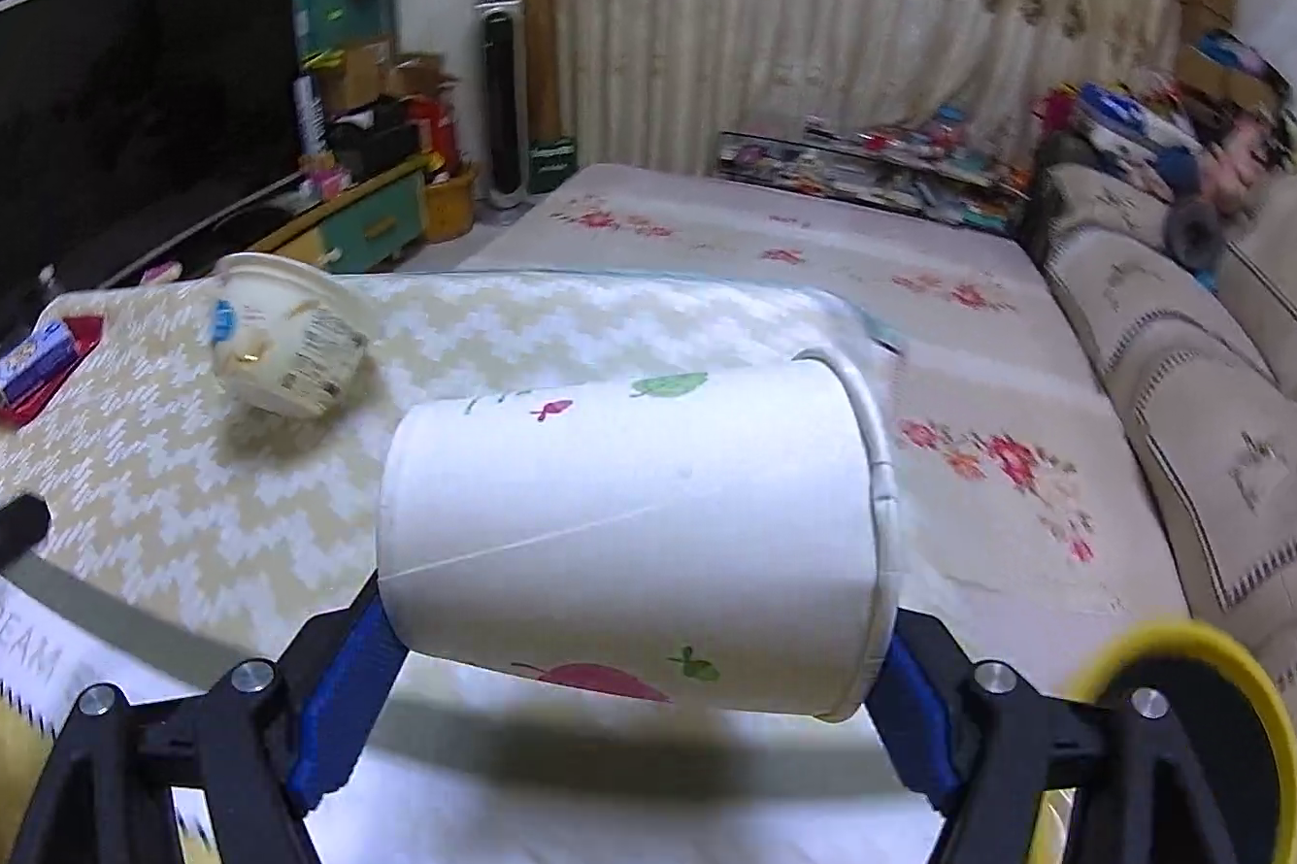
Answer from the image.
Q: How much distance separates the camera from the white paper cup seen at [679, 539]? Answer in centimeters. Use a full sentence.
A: Relative to the camera, the white paper cup seen at [679, 539] sits at a depth of 8.7 centimeters.
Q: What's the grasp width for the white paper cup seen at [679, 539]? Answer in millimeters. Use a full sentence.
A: Edge to edge, the white paper cup seen at [679, 539] spans 55 millimeters.
